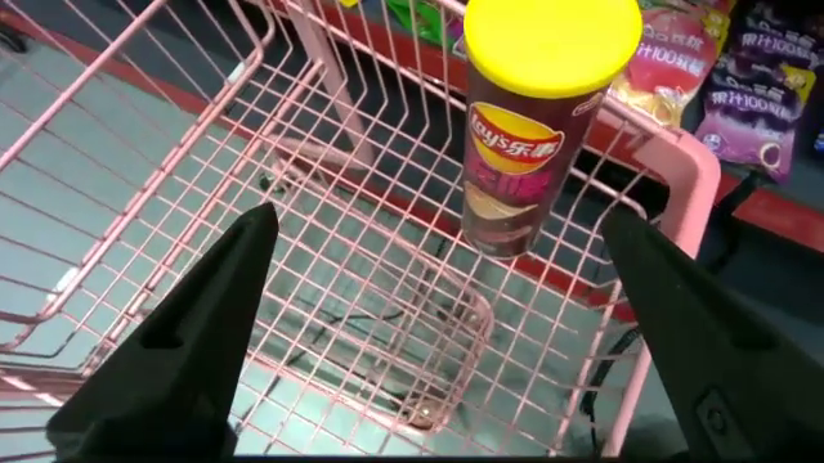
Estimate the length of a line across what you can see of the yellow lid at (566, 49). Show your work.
Physical size ~ 6.0 cm
Edge pixels: (468, 49), (635, 49)
Size in pixels = 635 - 468 = 167 px
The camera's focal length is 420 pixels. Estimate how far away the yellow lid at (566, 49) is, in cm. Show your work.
Depth = focal length * physical size / size in pixels = 420 * 6.0 / 167 = 15.1 cm
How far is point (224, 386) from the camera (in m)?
0.085
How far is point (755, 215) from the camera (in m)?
0.480
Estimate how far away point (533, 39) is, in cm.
15.2
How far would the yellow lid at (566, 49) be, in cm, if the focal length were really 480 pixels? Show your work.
Depth = focal length * physical size / size in pixels = 480 * 6.0 / 167 = 17.2 cm
